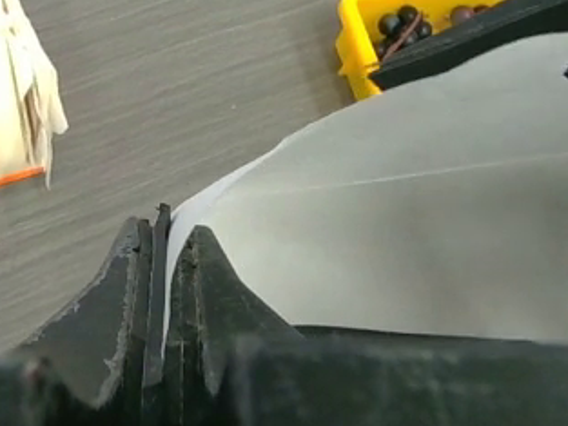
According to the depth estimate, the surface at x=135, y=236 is 13.3 cm from the camera.
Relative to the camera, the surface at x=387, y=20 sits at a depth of 58.1 cm.
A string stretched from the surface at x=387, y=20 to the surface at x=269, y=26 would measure 9.8 cm.
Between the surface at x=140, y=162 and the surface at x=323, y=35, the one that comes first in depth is the surface at x=140, y=162.
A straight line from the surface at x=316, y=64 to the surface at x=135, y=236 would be 49.1 cm long.
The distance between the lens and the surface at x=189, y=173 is 54.1 cm.
